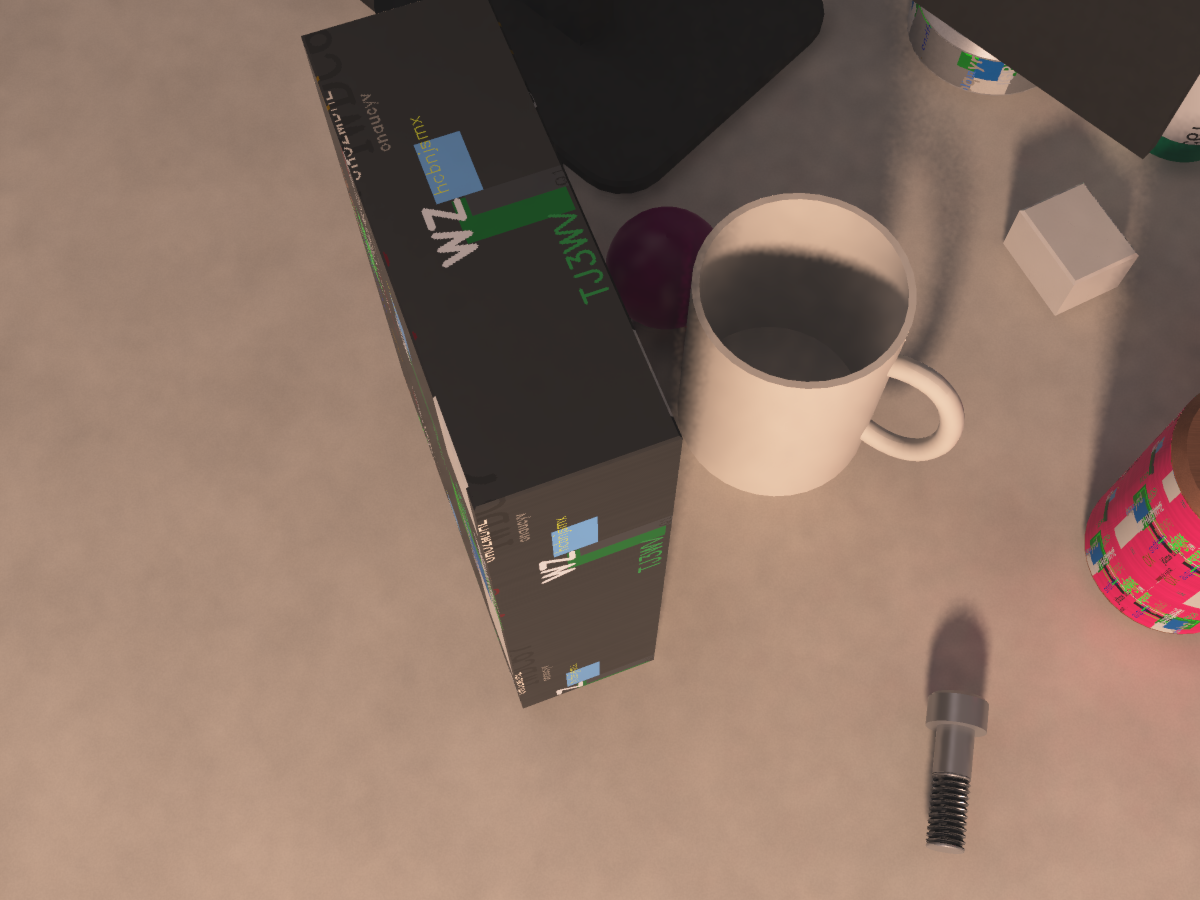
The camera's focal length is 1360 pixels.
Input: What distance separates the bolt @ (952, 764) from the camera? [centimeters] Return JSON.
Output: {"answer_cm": 55.3}
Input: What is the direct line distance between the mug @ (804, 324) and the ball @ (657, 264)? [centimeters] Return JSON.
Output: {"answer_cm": 8.2}
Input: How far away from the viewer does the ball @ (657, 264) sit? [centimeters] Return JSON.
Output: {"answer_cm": 60.7}
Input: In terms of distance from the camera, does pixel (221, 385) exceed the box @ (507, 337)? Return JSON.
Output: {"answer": true}
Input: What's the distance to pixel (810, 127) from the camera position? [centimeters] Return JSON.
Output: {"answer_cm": 70.1}
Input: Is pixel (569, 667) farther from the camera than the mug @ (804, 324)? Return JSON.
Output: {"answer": false}
